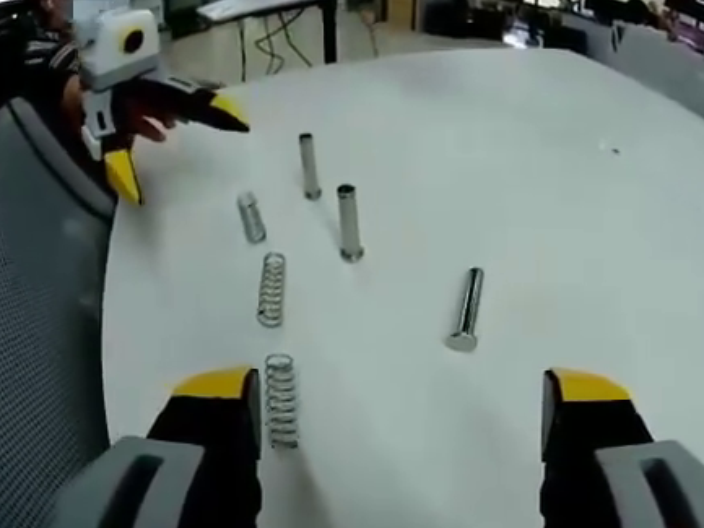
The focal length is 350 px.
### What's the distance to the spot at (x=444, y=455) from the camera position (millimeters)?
152 mm, roughly.

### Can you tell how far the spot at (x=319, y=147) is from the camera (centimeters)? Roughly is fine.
The depth is 37 cm.

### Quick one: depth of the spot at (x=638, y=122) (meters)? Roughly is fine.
I'd estimate 0.43 m.

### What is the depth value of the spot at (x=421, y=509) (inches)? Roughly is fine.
The spot at (x=421, y=509) sits about 5 in away.

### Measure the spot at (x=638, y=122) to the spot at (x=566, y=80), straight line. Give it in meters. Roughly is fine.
Straight line: 0.21 m.

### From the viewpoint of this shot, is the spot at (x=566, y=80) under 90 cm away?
Yep.

